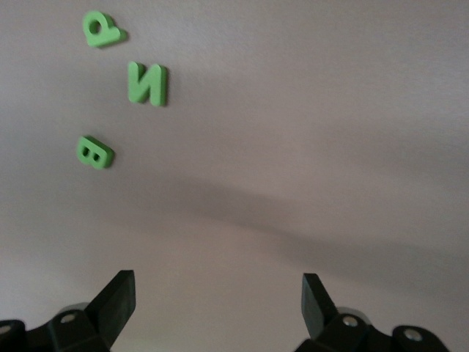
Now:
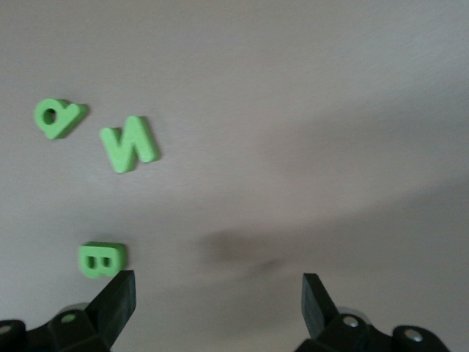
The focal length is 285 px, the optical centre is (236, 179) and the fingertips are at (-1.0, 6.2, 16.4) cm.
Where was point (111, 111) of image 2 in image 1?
[143, 48]
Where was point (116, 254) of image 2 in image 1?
[105, 156]
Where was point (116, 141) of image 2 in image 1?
[137, 76]
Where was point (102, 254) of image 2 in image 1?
[95, 150]
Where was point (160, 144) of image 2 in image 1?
[169, 96]
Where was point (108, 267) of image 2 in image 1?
[96, 161]
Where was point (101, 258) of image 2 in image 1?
[94, 153]
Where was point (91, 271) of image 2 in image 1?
[83, 158]
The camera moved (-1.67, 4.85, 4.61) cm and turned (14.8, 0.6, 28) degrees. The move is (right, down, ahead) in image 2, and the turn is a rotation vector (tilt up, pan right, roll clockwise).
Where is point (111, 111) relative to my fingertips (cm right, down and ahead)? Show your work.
Match in image 1: (143, 48)
Lens distortion: small
Corrected for the turn = (143, 48) rotated by (-14.8, -0.6, -28) degrees = (114, 181)
Shift in y = 181 - 111 = 70 px
Pixels from centre = 181 - 179 = 2 px
Depth = (focal length * move down - pixels from centre * move ahead) / shift = (285 * 4.85 - 2 * 4.61) / 70 = (1382.25 - 9.22) / 70 = 1373.03 / 70 = 19.6 cm
Right of the camera = (x - centre x) * depth / focal length = (111 - 236) * 19.6 / 285 = -8.6 cm
Down from the camera = (y - centre y) * depth / focal length = (111 - 179) * 19.6 / 285 = -4.7 cm
From the fingertips = (right, down, depth) - fingertips = (-8.6, -4.7, 19.6) - (-1.0, 6.2, 16.4) = (-7.6, -10.9, 3.2) cm
Between the fingers? no
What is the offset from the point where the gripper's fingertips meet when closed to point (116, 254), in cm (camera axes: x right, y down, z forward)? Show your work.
Match in image 1: (105, 156)
Lens distortion: small
Corrected for the turn = (105, 156) rotated by (-14.8, -0.6, -28) degrees = (119, 296)
Shift in y = 296 - 254 = 42 px
Pixels from centre = 296 - 179 = 117 px
Depth = (focal length * move down - pixels from centre * move ahead) / shift = (285 * 4.85 - 117 * 4.61) / 42 = (1382.25 - 539.37) / 42 = 842.88 / 42 = 20.1 cm
Right of the camera ≈ -8.5 cm
Down from the camera ≈ 5.4 cm
From the fingertips = (right, down, depth) - fingertips = (-8.5, 5.4, 20.1) - (-1.0, 6.2, 16.4) = (-7.5, -0.8, 3.7) cm
Between the fingers? no
